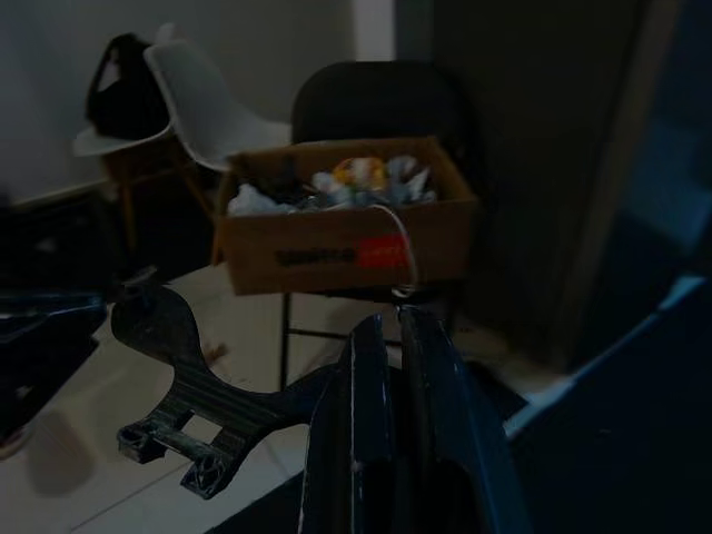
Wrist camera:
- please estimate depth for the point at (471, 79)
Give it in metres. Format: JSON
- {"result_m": 0.955}
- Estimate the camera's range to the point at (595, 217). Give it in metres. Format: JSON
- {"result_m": 0.845}
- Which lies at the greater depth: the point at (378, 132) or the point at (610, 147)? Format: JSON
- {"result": "point at (378, 132)"}
